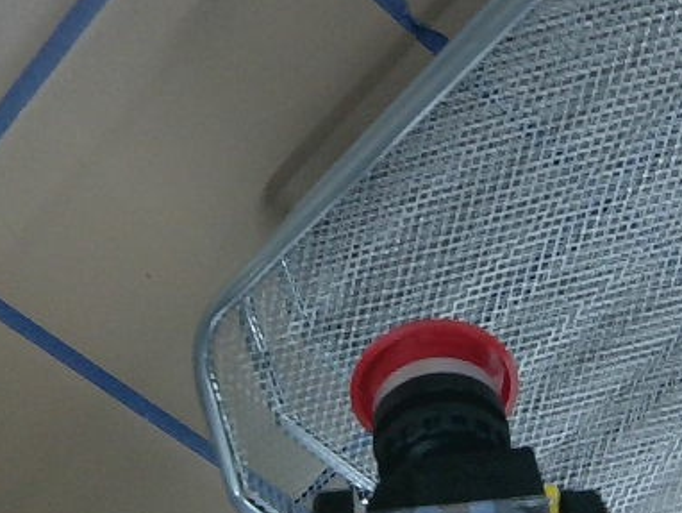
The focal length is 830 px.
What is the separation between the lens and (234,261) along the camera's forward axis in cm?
41.7

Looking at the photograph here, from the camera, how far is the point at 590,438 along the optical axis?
1.277 ft

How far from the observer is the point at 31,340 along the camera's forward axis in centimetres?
43.3

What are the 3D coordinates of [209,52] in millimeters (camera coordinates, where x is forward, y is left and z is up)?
(382, 60, 93)

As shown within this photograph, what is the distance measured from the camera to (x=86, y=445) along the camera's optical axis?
1.496 feet

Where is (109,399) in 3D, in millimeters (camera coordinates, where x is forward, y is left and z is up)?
(446, 121, -75)

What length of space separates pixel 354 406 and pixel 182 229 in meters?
0.22

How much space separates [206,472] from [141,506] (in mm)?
42

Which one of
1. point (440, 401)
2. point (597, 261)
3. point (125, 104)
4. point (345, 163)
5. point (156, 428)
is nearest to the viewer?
point (440, 401)

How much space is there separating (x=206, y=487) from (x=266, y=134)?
20.1cm

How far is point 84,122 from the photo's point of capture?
0.39 meters

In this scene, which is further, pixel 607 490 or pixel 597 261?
pixel 607 490

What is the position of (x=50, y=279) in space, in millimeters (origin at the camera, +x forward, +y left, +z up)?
(422, 143, -11)

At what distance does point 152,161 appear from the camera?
1.313 ft

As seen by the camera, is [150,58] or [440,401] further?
[150,58]

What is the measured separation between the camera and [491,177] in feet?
1.19

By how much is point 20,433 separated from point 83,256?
109 mm

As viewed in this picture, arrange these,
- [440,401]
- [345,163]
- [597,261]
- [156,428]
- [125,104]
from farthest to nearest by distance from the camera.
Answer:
1. [156,428]
2. [125,104]
3. [597,261]
4. [345,163]
5. [440,401]

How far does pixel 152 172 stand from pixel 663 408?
267 mm

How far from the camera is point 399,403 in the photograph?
0.626 feet

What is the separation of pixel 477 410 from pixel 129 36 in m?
0.27

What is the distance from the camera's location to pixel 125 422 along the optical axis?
0.45m

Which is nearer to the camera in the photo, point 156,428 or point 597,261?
point 597,261
